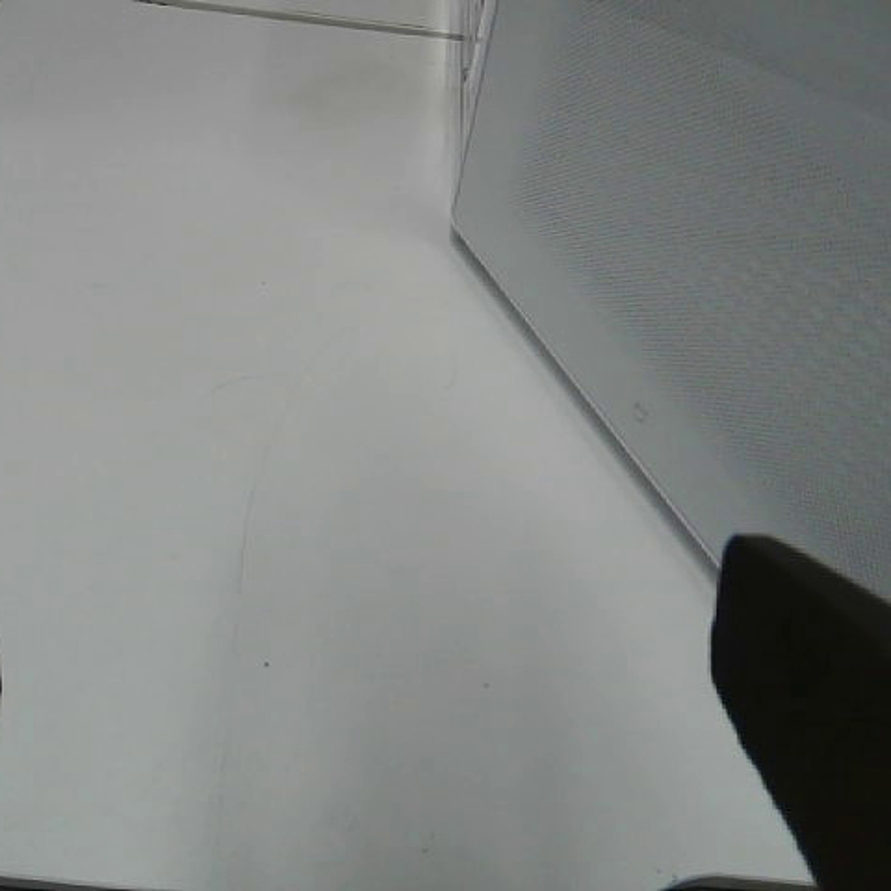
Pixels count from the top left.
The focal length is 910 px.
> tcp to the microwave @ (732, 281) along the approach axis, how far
247 mm
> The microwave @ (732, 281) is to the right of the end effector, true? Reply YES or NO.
YES
